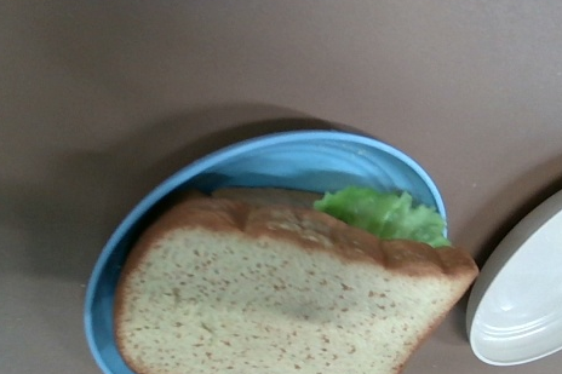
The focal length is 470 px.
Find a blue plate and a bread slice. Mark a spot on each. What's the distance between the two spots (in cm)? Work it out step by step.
Blue plate: pixel (302, 160), depth ≈ 22.2 cm
Bread slice: pixel (280, 305), depth ≈ 21.1 cm
Gap in the image plane ≈ 6.7 cm
Depth gap = 22.2 - 21.1 = 1.1 cm
Straight-line distance = √(gap in the image plane² + depth gap²) = √(6.7² + 1.1²) = 6.8 cm
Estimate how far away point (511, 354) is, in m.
0.407
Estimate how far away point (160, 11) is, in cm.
17.5
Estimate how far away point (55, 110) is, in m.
0.183
